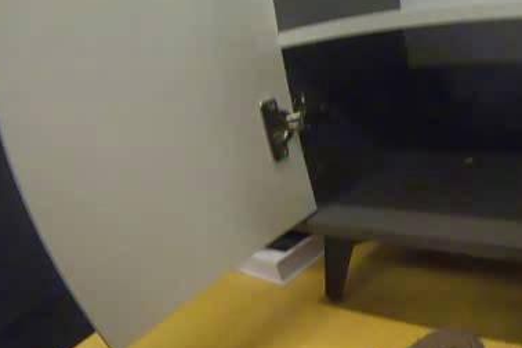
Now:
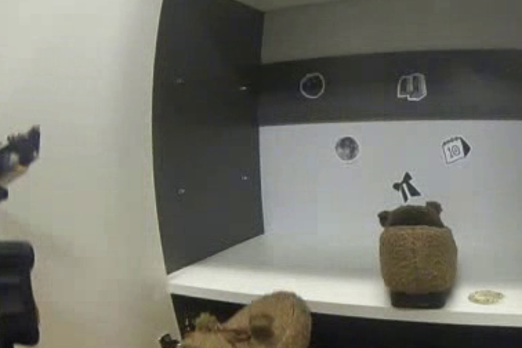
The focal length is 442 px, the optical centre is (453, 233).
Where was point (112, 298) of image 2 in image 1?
[197, 48]
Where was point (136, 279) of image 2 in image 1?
[234, 29]
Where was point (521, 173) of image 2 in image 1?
out of view
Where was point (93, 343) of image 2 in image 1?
[159, 103]
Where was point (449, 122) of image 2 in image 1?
out of view
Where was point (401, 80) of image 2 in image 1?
out of view
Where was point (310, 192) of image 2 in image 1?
out of view
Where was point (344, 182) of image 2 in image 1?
out of view
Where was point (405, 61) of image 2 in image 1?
out of view
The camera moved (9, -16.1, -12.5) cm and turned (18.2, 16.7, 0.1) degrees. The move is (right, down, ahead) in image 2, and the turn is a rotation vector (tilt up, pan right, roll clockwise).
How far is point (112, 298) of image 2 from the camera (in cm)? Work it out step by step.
In image 1: (197, 48)
Lens distortion: too large to triangulate
Depth by eye ≈ 37.0 cm
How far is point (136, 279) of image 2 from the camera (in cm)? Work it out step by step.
In image 1: (234, 29)
Lens distortion: too large to triangulate
Depth by eye ≈ 41.1 cm
